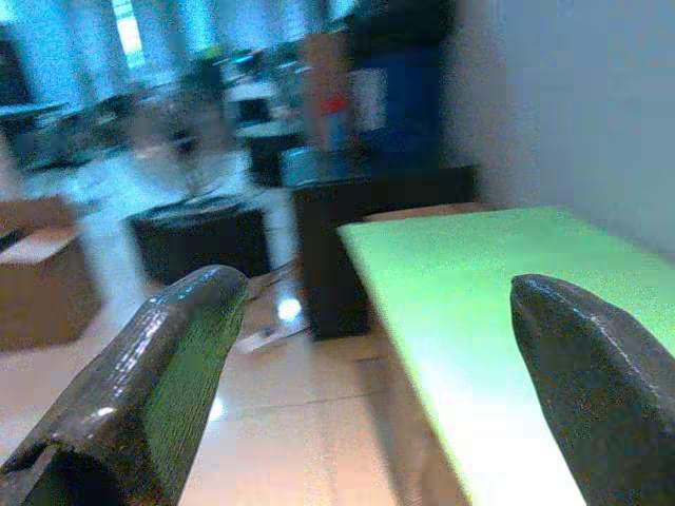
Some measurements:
nearer of the spot at pixel <434, 358> and the spot at pixel <444, 315> ... The spot at pixel <434, 358>
nearer the camera, the spot at pixel <580, 354> or the spot at pixel <439, 225> ... The spot at pixel <580, 354>
the spot at pixel <439, 225> distance from the spot at pixel <444, 315> ... 312 millimetres
